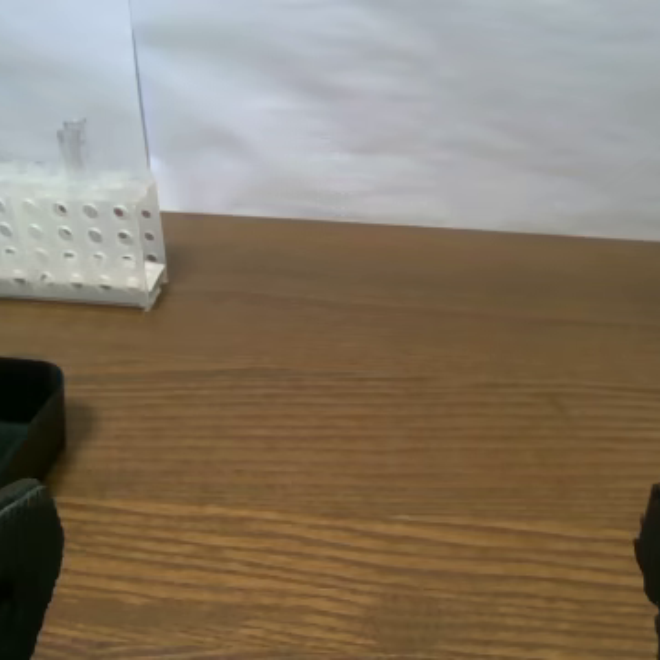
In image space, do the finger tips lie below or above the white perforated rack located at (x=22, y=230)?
In the camera image, the finger tips are below the white perforated rack located at (x=22, y=230).
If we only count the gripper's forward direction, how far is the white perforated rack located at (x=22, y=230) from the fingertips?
Estimated 34.6 cm.
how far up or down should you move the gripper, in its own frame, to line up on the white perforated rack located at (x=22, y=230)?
Go 6.6 cm down.
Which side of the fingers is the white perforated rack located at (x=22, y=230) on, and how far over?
Something like 24.5 cm left.
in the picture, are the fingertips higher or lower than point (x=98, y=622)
In the picture, the fingertips appear higher than point (x=98, y=622).
